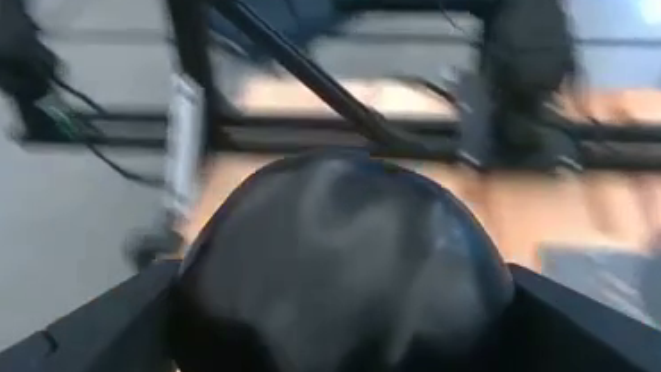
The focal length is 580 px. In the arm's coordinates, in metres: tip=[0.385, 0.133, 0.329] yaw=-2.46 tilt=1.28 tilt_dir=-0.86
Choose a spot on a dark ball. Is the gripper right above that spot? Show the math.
Dark ball: pixel (340, 313)
Where the gripper would land: (348, 283)
Gap right in the image ≈ -0.003 m
Gap up in the image ≈ -0.024 m
Image right, in the arm's axes = (cos(yaw), sin(yaw)) = (cos(-2.46), sin(-2.46)) = (-0.777, -0.630)
Image up, in the arm's axes = (-sin(yaw), cos(yaw)) = (0.630, -0.777)
Move = gap right × image right + gap up × image up = -0.003 × (-0.777, -0.630) + (-0.024) × (0.630, -0.777) = (-0.013, 0.021) m
Target = tip + move = (0.385, 0.133) + (-0.013, 0.021) = (0.372, 0.154) m
Distance to move = √((-0.013)² + 0.021²) = 0.025 m
Lined up (within 0.02 m)? 0.025 ≥ 0.02, so no
